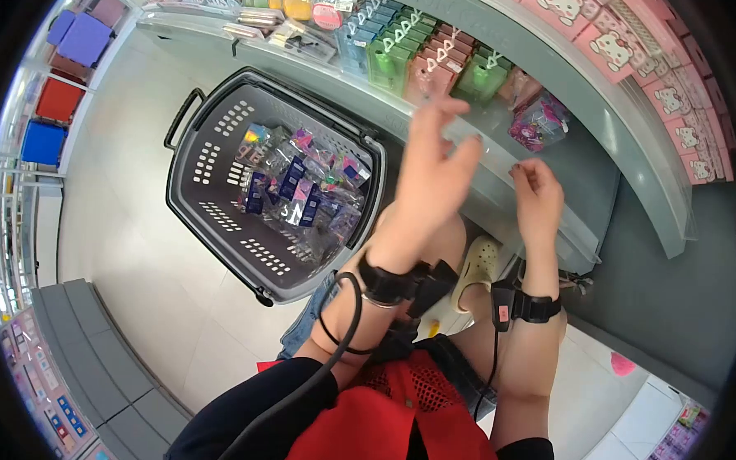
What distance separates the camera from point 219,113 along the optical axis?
1.632ft

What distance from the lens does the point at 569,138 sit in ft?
1.28

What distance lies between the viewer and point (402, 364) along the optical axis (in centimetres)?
31.7

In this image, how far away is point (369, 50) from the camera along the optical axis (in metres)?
0.31

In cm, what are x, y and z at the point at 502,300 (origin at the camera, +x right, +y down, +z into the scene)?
(17.5, 9.2, 29.0)

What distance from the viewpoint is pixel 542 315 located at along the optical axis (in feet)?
0.82

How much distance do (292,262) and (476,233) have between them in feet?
1.94

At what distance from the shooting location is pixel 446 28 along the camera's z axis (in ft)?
0.96

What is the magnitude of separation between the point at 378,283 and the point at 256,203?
520 millimetres

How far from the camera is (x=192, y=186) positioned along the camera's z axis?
52.6 cm

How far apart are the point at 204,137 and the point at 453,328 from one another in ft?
3.21

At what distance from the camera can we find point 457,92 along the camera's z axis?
0.41m

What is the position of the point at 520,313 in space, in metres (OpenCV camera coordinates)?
(0.203, 0.112, 0.281)

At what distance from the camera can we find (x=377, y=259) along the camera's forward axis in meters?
0.24

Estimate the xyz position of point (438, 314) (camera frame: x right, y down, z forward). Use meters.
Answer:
(0.240, 0.289, 0.811)
